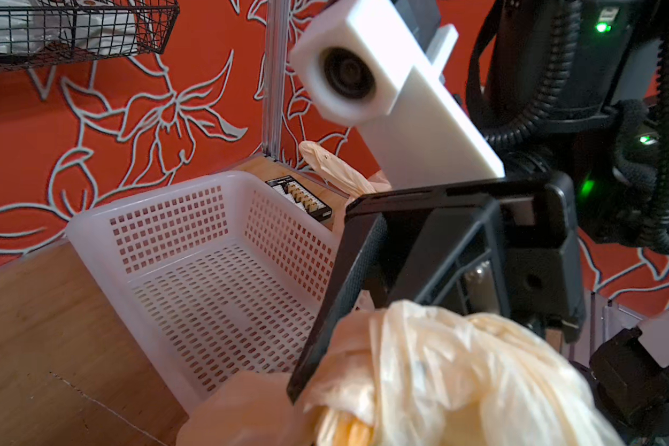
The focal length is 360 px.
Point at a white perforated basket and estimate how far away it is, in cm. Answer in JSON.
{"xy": [208, 259], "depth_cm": 56.6}
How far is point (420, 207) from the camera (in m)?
0.15
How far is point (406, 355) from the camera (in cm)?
8.9
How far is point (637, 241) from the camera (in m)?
0.17
